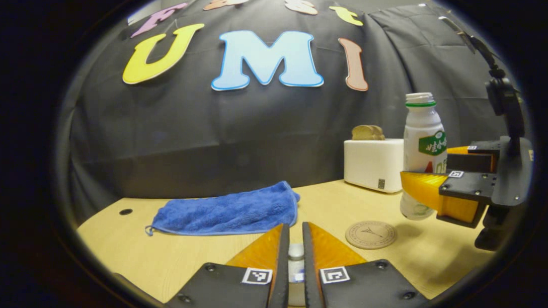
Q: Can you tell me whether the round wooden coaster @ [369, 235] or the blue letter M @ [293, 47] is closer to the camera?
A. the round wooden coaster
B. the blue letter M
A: A
